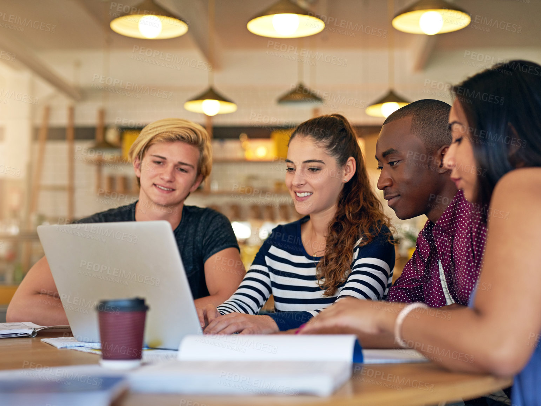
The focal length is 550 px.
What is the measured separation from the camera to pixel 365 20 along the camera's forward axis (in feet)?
19.4

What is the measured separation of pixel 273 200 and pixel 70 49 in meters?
3.15

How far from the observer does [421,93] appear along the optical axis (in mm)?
6894

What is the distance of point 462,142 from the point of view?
3.71ft

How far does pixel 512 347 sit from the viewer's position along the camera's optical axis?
0.87 metres

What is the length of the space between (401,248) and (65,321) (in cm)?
510

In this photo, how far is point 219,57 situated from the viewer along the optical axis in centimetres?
689

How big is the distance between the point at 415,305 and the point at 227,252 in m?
1.09

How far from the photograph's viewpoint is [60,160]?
7.07 metres

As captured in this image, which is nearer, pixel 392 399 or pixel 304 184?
pixel 392 399

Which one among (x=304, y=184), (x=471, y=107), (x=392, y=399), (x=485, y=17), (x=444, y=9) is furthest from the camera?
(x=485, y=17)

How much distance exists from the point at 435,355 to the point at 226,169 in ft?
20.1

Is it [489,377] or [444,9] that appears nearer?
[489,377]

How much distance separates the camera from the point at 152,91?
7.02 metres

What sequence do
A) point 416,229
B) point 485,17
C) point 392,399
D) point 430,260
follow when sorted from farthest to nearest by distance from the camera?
point 416,229 → point 485,17 → point 430,260 → point 392,399

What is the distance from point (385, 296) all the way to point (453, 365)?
2.37 ft

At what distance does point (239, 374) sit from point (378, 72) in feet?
21.5

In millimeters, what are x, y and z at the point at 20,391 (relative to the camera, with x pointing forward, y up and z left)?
(771, -264, 350)

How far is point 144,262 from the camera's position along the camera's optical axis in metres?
1.11

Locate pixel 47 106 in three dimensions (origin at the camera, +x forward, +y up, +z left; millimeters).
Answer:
(7082, 1239, 2875)

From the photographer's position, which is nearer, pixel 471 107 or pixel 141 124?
pixel 471 107

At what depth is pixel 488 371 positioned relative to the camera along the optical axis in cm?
90

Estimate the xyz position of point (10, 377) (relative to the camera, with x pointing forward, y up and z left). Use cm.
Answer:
(87, -28, 41)
